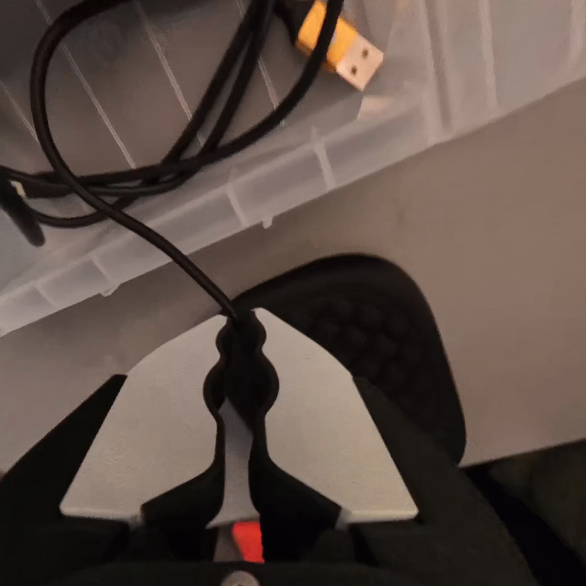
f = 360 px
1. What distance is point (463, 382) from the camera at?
approx. 23.0 centimetres
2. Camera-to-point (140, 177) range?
approx. 16.2 centimetres
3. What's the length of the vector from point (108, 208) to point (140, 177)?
approx. 3.7 centimetres
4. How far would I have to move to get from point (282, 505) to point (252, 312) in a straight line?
approx. 7.2 centimetres
